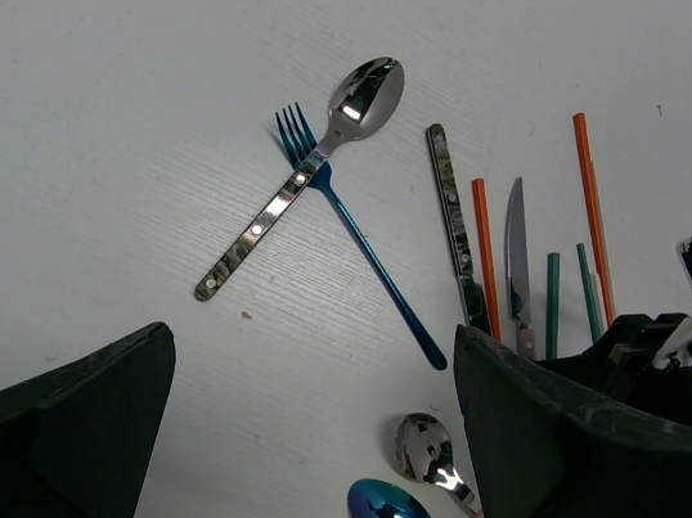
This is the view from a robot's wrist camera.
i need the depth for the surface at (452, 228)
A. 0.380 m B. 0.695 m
A
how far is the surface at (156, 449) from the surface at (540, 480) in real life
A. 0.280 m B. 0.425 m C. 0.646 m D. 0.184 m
A
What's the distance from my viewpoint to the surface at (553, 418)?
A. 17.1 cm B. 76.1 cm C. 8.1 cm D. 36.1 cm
C
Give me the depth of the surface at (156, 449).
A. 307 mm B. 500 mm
A
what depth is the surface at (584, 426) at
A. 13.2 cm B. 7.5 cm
B
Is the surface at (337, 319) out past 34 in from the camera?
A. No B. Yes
A
